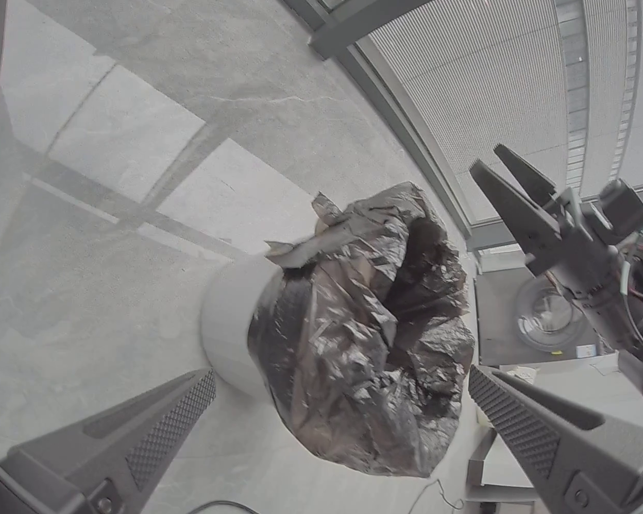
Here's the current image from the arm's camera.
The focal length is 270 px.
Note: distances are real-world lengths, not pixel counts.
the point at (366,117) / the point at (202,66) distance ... 476 millimetres.
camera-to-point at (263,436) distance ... 303 millimetres.
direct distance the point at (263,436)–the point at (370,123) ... 735 millimetres.
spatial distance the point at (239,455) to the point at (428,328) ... 265 millimetres.
